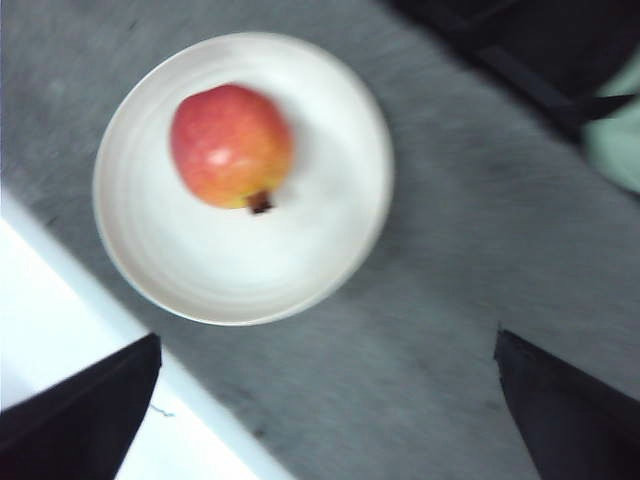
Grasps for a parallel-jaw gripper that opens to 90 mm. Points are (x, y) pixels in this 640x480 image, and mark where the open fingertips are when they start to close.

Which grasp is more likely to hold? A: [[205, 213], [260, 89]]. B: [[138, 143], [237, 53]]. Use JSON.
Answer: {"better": "A", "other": "slips"}

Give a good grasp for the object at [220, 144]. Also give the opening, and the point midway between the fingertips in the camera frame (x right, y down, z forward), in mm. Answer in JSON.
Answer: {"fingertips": [[182, 195], [286, 105]], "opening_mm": 90, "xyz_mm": [-62, -58, 297]}

